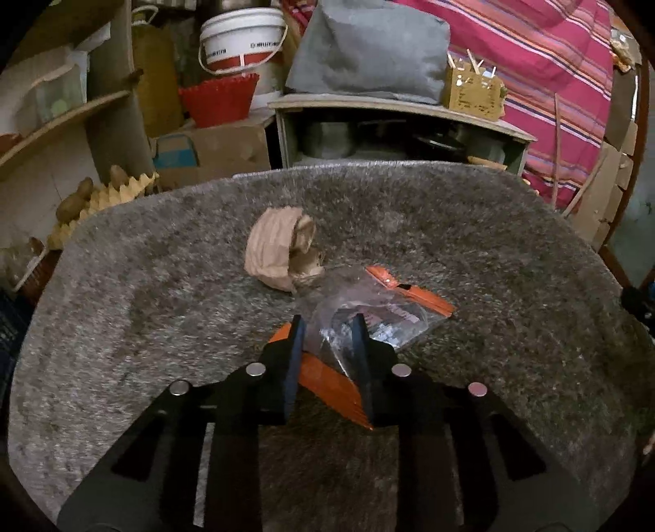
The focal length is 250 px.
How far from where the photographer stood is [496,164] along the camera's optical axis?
519mm

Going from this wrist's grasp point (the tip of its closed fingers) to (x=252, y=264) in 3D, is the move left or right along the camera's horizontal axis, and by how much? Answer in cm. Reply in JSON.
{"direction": "left", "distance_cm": 4.7}

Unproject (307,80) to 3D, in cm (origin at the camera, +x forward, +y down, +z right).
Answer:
(65.4, -57.3, -6.4)

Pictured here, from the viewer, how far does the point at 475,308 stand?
0.503 ft

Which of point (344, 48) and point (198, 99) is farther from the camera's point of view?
point (344, 48)

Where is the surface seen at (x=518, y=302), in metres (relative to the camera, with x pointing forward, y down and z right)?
(0.153, 0.032, 0.148)

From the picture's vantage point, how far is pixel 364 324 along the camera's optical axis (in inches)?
4.31

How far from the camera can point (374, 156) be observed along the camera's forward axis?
74.4 centimetres

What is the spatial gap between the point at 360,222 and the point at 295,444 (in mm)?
183

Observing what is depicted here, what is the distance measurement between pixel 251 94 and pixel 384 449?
727mm

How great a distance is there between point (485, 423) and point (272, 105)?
66.9 cm

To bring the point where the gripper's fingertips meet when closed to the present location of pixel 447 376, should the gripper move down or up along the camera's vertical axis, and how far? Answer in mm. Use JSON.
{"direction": "down", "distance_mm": 31}

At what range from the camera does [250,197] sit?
249mm

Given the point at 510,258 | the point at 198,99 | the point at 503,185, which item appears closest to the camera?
the point at 510,258

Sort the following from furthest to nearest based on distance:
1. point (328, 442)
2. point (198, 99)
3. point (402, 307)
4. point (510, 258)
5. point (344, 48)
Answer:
point (344, 48), point (198, 99), point (510, 258), point (402, 307), point (328, 442)

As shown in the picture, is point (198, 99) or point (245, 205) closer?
point (245, 205)

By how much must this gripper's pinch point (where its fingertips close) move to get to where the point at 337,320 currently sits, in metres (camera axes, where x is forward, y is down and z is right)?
(0.005, -0.002, 0.006)

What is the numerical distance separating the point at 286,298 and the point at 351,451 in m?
0.104

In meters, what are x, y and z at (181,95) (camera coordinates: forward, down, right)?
(0.465, -0.425, -0.374)

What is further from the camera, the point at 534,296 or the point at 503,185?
the point at 503,185

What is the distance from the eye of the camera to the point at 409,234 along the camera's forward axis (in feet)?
0.699

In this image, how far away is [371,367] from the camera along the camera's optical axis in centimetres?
8.1

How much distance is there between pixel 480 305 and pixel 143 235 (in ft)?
1.035

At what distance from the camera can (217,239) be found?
0.211 metres

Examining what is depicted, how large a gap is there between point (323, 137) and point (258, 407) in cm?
74.0

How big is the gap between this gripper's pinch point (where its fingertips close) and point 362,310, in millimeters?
24

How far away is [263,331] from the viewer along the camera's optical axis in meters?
0.148
